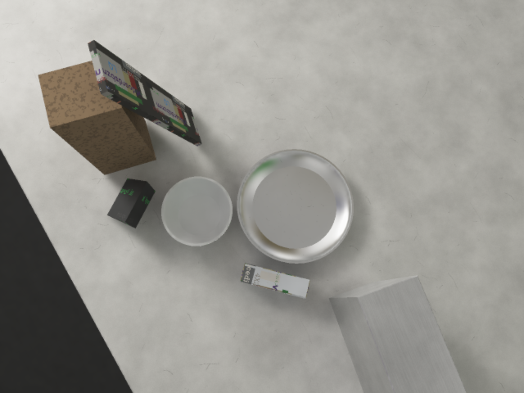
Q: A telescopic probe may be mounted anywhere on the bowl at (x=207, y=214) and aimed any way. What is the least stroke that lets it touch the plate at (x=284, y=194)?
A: 8 millimetres
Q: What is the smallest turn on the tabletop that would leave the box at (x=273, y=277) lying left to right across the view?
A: 14°
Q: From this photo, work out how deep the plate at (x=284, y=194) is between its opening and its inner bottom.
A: 12 millimetres
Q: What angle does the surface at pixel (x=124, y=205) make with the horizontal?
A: 49°
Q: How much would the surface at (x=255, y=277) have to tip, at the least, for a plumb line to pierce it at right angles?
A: 0°
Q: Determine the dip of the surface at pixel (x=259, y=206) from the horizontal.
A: 0°
